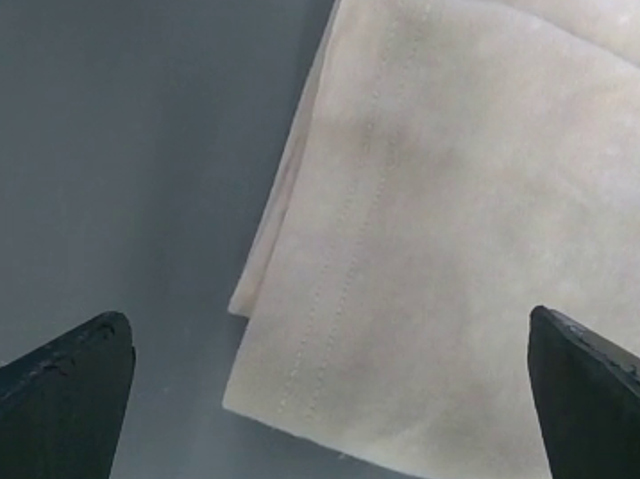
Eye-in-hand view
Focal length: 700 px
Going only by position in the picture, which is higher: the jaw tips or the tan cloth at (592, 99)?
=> The tan cloth at (592, 99).
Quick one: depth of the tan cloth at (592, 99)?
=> ~19.1 cm.
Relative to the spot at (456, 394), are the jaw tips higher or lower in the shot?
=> Higher.
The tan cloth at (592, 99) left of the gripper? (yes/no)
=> No.
